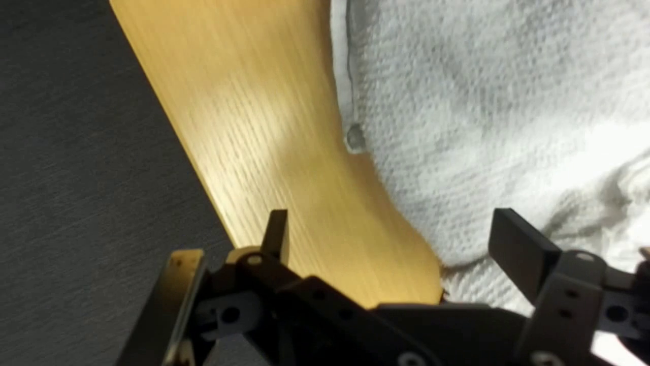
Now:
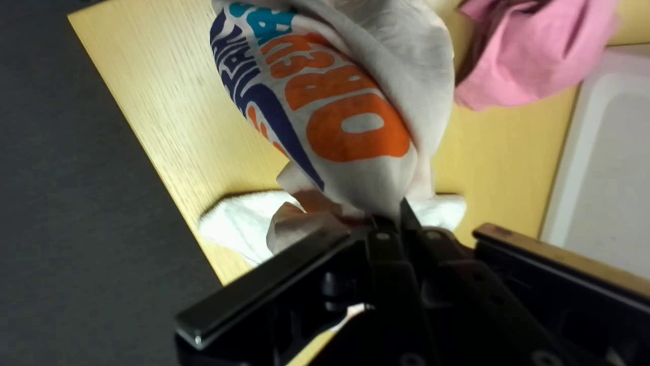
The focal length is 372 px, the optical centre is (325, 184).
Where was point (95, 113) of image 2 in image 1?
[145, 191]
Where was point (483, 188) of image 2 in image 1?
out of view
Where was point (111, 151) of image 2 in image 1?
[160, 234]
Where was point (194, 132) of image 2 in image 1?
[315, 203]
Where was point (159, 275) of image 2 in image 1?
out of view
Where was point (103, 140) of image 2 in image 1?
[153, 221]
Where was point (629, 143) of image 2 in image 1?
out of view
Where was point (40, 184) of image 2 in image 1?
[80, 275]
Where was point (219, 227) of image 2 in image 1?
out of view
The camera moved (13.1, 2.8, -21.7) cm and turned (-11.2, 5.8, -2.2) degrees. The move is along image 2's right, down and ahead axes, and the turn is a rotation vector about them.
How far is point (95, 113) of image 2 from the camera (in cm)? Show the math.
Match in image 1: (145, 191)
Lens distortion: small
With the camera's turn undone = (145, 191) rotated by (11.2, -5.8, 2.2) degrees = (93, 108)
Shift in y = 108 - 113 = -5 px, too small to triangulate
Depth by eye ~ 115.3 cm
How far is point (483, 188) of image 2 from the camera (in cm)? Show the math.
Match in image 1: out of view, so can't triangulate
Depth by eye ~ 54.3 cm
